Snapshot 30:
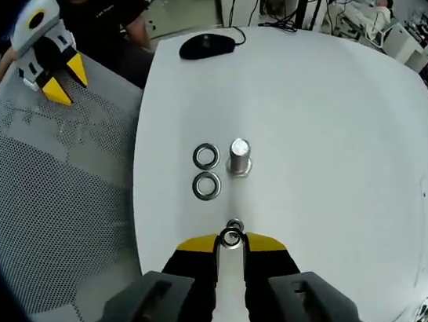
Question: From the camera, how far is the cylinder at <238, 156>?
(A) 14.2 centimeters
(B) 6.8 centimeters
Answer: (A)

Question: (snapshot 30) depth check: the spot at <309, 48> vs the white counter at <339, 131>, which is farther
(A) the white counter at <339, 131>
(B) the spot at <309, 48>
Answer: (B)

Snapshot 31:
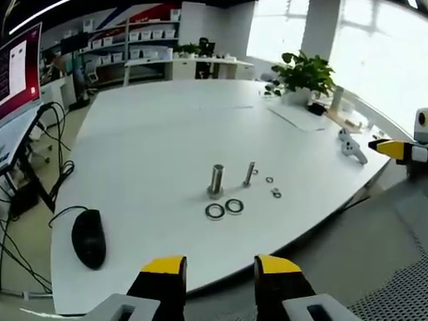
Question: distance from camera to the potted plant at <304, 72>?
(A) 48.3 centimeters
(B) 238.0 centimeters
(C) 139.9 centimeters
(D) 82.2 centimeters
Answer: (D)

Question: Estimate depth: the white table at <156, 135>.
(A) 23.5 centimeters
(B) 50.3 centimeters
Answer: (B)

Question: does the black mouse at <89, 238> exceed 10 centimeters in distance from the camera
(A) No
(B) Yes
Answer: (B)

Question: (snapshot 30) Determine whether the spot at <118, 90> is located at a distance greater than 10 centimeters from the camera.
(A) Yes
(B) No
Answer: (A)

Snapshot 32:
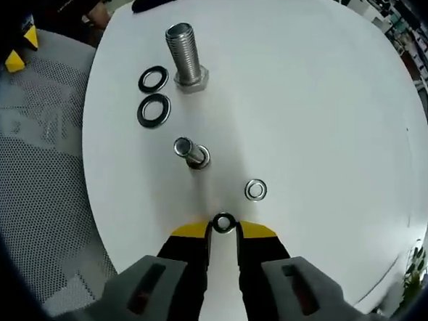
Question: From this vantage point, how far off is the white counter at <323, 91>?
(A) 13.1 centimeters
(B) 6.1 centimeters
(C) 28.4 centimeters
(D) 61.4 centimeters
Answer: (A)

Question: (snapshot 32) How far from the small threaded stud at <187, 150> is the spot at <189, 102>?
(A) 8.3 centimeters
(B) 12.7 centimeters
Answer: (A)

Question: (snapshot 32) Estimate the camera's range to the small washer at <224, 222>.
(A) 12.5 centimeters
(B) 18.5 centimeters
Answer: (A)

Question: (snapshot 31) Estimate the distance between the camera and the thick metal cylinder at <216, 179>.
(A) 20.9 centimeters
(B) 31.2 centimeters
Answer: (B)

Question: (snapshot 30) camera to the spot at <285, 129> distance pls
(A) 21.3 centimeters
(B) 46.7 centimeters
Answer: (A)

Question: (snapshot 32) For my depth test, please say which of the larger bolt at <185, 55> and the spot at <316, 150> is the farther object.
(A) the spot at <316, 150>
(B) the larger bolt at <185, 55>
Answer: (A)

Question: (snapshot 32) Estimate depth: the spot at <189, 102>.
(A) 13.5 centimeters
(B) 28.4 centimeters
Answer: (A)

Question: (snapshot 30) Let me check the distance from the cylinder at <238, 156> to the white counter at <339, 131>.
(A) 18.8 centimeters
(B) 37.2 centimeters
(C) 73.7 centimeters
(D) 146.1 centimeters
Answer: (A)

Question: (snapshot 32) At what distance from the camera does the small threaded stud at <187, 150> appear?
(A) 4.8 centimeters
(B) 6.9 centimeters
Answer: (B)

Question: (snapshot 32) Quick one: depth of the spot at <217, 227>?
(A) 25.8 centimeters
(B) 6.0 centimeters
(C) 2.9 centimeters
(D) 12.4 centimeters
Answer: (D)

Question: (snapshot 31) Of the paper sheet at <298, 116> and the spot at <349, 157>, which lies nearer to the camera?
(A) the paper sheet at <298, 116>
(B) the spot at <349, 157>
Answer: (B)

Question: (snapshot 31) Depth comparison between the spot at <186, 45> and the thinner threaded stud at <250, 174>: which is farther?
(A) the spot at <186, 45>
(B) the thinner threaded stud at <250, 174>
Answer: (A)

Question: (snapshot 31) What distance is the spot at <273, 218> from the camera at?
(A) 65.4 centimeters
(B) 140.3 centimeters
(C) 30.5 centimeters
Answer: (C)

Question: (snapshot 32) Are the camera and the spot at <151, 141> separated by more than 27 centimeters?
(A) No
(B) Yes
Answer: (A)

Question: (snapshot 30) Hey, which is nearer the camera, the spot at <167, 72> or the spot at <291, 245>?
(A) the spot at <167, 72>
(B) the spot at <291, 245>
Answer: (B)

